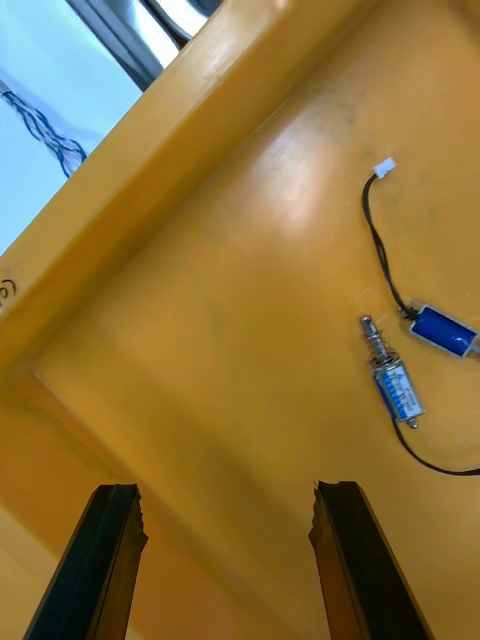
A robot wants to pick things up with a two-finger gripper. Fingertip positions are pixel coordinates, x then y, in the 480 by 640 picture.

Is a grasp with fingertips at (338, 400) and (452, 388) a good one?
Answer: Yes

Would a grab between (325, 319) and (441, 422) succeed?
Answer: Yes

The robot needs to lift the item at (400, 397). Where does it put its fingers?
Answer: [[350, 382], [425, 356]]

